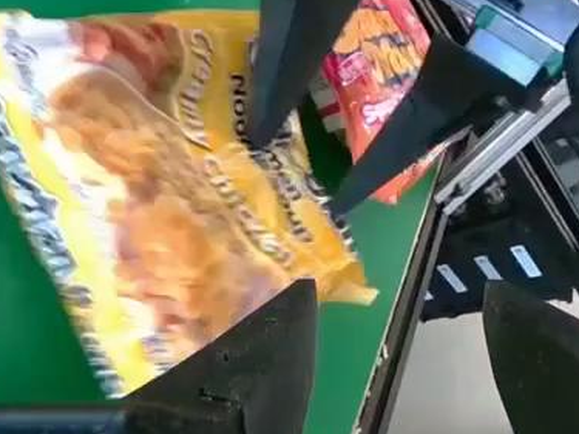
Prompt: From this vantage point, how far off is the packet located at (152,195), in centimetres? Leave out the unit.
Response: 15.2

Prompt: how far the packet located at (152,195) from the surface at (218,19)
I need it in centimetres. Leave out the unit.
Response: 7.2

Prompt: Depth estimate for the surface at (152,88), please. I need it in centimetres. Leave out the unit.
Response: 16.0

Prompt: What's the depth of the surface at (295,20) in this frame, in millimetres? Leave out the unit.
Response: 174

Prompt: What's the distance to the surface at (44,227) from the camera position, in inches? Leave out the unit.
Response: 5.4

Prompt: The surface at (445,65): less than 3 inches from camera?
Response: no

